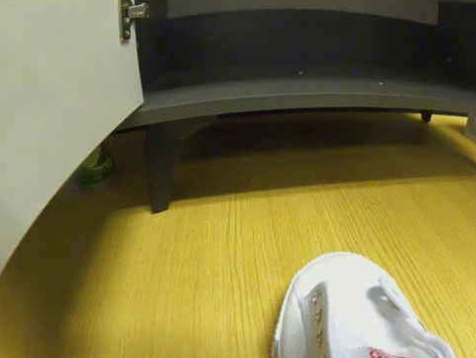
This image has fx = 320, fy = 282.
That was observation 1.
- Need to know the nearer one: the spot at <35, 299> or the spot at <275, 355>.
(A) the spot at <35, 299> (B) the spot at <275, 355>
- B
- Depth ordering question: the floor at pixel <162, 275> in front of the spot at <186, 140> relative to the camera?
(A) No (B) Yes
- B
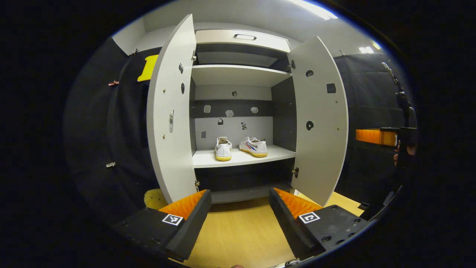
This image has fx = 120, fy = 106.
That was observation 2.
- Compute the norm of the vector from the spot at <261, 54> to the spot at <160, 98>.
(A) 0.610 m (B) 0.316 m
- A
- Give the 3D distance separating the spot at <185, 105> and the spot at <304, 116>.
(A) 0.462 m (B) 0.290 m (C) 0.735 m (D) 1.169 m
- A
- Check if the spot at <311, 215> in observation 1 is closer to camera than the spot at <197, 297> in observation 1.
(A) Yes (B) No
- B
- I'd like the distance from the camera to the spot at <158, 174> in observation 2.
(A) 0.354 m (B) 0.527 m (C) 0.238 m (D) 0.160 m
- D
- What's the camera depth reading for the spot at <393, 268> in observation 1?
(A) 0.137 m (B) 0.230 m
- B
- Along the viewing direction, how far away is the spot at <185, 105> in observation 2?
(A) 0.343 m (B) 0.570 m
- A
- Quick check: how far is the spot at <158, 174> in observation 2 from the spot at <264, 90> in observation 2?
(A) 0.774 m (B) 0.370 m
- A
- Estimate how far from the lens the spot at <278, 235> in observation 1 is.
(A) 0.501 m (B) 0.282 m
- B
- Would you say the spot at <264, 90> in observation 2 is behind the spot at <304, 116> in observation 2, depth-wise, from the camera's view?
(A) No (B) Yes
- B
